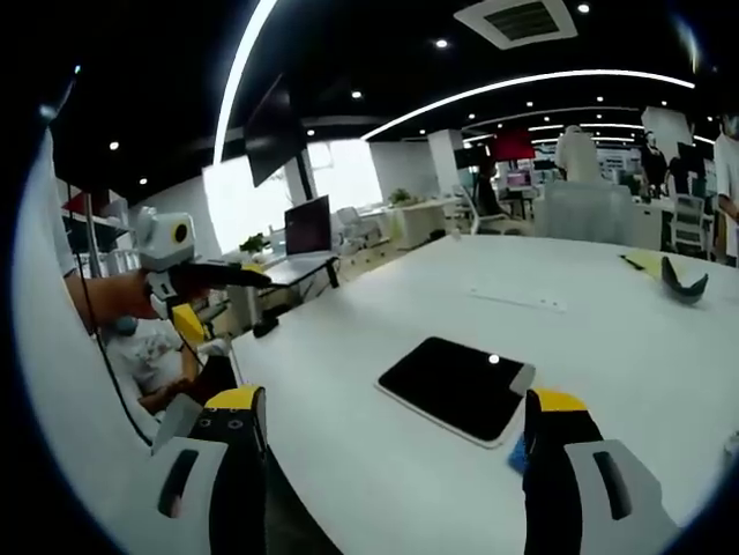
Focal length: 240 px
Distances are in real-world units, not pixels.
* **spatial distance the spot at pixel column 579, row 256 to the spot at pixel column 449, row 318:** 581mm.
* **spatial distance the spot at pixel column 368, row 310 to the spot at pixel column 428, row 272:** 287mm.
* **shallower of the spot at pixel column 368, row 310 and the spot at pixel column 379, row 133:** The spot at pixel column 368, row 310.
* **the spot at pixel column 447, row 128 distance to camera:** 5145mm.
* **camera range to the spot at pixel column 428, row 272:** 852mm.
